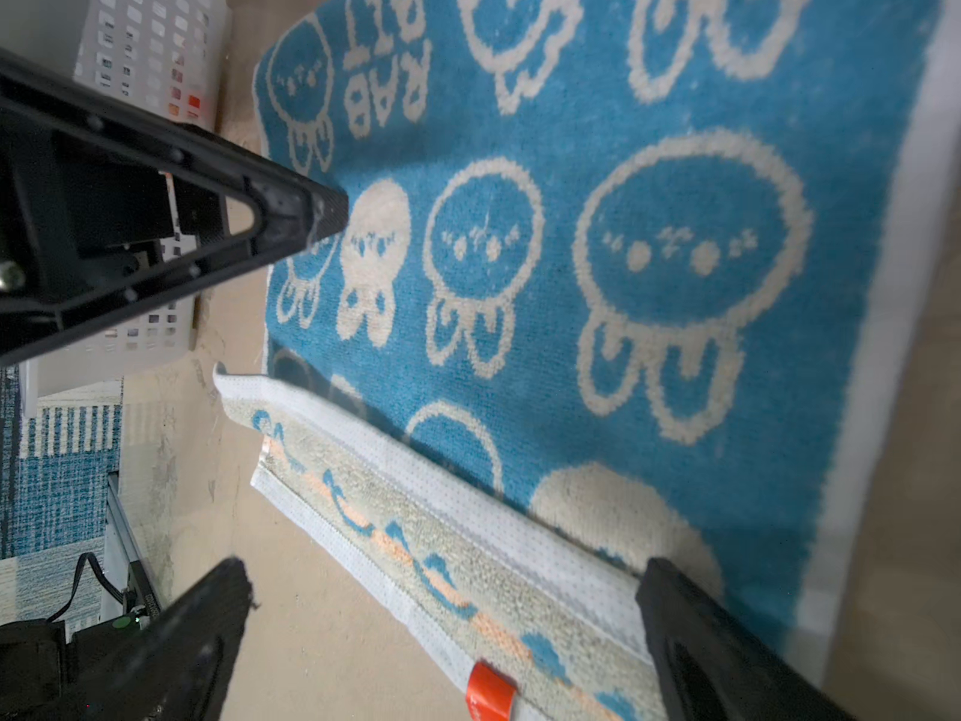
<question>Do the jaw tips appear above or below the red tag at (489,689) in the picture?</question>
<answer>above</answer>
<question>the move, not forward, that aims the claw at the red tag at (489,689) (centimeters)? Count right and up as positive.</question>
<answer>[1.5, -6.1]</answer>
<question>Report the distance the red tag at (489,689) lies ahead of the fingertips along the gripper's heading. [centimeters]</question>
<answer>0.9</answer>
